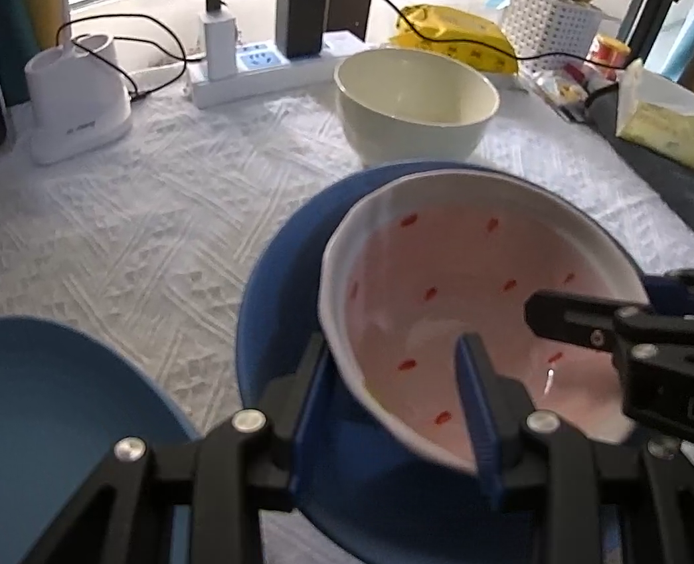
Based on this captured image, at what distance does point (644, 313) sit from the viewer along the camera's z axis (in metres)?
0.10

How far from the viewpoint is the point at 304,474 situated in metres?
0.08

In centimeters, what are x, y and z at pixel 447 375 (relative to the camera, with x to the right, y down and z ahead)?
(4.0, 3.9, 15.9)

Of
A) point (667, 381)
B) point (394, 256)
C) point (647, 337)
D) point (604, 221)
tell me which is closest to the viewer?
point (667, 381)

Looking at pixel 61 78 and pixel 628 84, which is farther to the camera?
pixel 628 84

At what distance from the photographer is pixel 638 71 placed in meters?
0.29

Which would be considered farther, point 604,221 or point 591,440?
point 604,221

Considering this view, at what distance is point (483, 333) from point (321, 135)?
0.708 feet

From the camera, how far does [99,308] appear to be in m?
0.20

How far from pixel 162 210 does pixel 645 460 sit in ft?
0.91

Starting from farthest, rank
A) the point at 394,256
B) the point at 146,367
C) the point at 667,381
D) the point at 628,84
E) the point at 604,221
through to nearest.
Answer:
1. the point at 628,84
2. the point at 604,221
3. the point at 146,367
4. the point at 394,256
5. the point at 667,381

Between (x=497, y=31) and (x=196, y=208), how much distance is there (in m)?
0.36

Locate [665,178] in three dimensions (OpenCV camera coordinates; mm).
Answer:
(315, -97, 304)

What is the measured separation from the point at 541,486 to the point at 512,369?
0.344 ft

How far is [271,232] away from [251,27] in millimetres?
1728

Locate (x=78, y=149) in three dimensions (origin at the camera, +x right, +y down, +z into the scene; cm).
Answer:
(-23.0, -10.2, 27.5)

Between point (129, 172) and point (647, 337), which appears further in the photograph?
point (129, 172)

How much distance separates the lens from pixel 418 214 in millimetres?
159

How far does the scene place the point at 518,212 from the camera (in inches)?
6.35

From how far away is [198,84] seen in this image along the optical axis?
311 mm

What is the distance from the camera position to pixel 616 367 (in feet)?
0.31

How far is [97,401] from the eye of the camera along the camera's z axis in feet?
0.51

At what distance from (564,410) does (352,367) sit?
0.09 metres
